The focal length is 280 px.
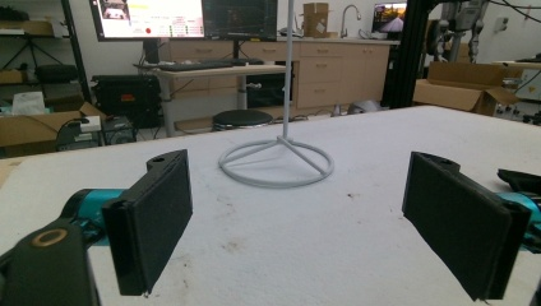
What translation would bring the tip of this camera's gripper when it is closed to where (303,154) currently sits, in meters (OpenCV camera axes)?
(0.031, -0.005, 0.239)

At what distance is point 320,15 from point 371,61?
2.267 feet

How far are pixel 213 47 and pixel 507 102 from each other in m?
2.129

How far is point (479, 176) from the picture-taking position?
12.38 inches

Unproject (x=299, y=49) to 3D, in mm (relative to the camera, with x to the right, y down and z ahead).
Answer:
(245, -896, 2379)

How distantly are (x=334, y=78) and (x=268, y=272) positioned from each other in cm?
265.7

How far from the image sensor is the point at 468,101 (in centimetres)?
146.6

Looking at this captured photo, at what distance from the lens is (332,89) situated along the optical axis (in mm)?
2671

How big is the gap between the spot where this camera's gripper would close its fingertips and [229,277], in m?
0.102

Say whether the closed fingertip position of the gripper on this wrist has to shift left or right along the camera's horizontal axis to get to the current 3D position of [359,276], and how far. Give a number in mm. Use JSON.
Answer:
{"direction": "right", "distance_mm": 47}

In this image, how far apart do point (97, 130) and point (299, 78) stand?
165.8cm

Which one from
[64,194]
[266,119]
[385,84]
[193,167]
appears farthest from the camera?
[385,84]

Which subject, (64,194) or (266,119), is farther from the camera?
(266,119)

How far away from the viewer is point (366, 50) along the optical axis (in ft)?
8.845

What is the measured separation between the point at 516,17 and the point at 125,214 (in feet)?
13.486

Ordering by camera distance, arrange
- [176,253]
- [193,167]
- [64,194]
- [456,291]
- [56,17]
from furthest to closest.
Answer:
[56,17] → [193,167] → [64,194] → [176,253] → [456,291]

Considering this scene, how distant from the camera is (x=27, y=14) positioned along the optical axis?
88.18 inches

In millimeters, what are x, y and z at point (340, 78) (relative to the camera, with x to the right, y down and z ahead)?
(667, -721, 2665)

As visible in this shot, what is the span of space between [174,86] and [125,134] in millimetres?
1006

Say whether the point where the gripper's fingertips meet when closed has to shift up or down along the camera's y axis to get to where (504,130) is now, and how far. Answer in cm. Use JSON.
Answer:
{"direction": "up", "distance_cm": 4.8}

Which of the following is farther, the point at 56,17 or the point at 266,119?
the point at 56,17

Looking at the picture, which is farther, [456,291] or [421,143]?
[421,143]

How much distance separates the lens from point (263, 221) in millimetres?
231

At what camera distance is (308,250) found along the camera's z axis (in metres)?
0.199

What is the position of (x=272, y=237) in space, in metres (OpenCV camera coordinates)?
(0.001, 0.065, 0.212)

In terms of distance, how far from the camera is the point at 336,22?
9.764ft

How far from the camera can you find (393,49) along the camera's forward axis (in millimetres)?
2846
